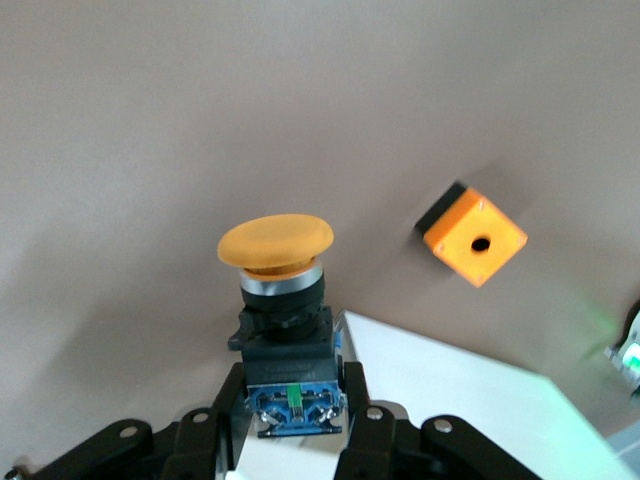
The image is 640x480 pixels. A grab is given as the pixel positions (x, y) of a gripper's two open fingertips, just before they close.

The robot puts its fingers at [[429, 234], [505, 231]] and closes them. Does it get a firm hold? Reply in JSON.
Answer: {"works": false, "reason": "too_narrow"}

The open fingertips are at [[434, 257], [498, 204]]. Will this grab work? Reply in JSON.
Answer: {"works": true}

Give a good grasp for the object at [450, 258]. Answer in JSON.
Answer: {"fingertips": [[439, 260], [496, 203]]}

